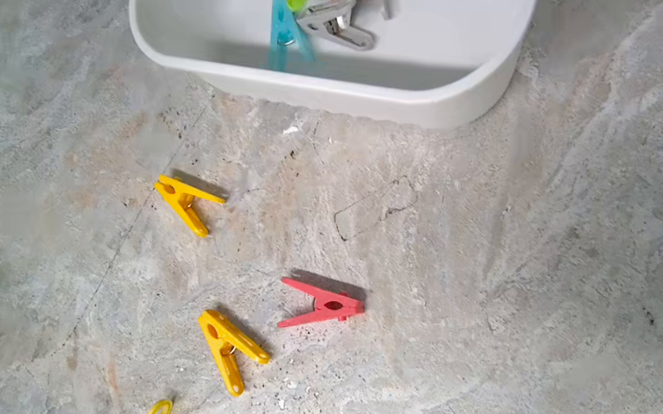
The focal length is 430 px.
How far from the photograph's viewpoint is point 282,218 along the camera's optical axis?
293mm

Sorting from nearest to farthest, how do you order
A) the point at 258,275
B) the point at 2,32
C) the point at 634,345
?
the point at 634,345 → the point at 258,275 → the point at 2,32

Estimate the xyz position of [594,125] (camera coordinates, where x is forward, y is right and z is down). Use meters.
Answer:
(0.228, 0.146, -0.042)

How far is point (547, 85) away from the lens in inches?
9.53

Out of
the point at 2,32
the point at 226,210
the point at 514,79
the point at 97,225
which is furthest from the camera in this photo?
the point at 2,32

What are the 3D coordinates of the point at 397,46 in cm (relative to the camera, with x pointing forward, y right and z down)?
(28.3, 4.5, -9.5)

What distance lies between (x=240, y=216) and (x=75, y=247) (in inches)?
5.93

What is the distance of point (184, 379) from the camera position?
0.30 metres

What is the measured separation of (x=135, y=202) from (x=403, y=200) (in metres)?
0.21

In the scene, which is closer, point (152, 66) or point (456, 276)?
point (456, 276)

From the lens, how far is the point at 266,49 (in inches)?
12.78

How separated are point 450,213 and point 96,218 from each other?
0.904 ft

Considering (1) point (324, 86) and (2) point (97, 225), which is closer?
(1) point (324, 86)

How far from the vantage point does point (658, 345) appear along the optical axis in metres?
0.19

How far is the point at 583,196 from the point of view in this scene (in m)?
0.22

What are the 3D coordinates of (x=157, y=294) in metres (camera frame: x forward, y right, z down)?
(0.320, -0.122, 0.061)

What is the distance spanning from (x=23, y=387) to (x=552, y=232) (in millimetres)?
401

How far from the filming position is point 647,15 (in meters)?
0.23

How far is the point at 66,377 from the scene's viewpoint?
0.34 meters

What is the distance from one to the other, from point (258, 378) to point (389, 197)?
13.7cm

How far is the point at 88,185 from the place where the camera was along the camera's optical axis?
0.37 meters

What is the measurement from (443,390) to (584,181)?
13.3cm

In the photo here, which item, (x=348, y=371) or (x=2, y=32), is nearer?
(x=348, y=371)
